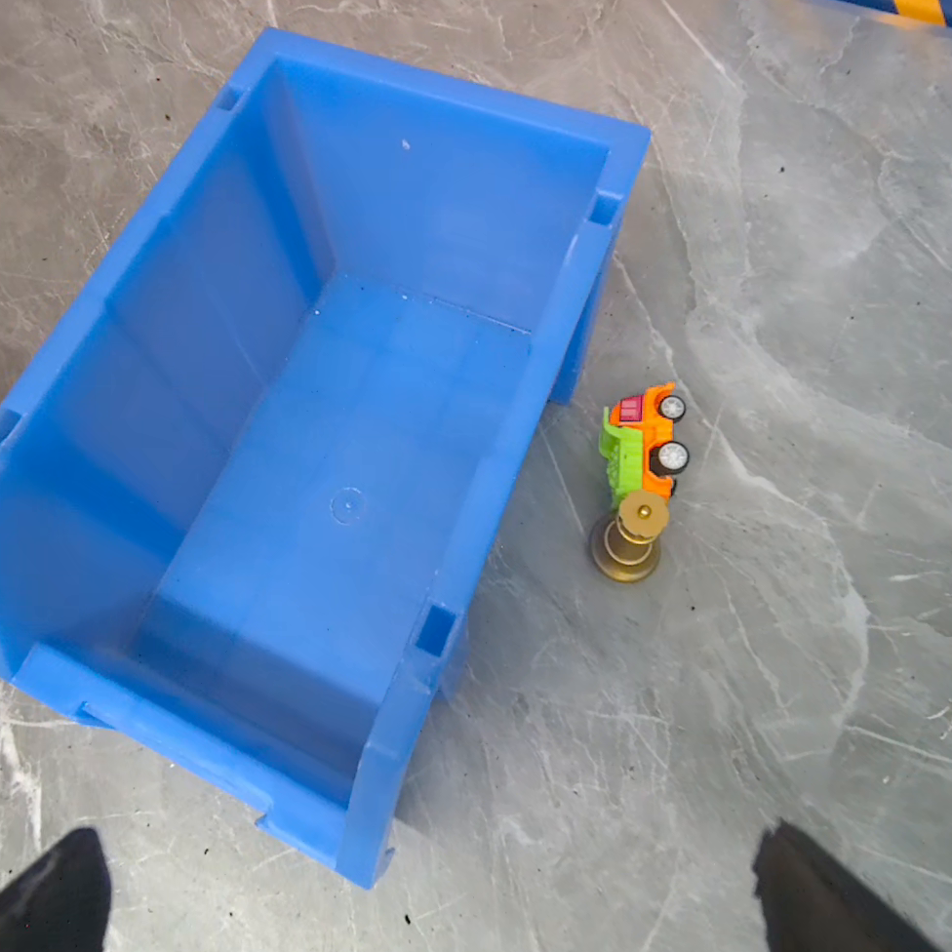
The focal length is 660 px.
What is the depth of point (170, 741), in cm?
21.6
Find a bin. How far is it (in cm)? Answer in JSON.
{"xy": [216, 510], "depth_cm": 30.2}
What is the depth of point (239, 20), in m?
0.428
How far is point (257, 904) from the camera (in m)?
0.245
